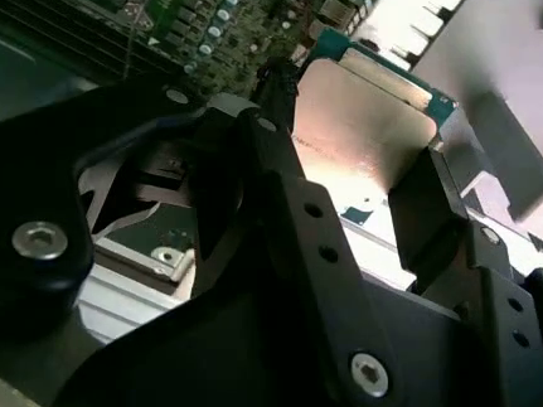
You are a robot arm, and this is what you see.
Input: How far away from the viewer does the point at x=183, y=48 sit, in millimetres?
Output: 361 millimetres
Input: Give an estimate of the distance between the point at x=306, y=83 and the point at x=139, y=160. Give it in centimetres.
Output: 5.6 centimetres
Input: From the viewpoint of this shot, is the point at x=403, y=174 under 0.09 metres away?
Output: No
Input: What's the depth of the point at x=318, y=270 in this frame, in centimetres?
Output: 7.7 centimetres
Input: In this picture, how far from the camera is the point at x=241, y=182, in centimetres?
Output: 10.4 centimetres
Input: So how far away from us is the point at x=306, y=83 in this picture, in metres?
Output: 0.140 metres
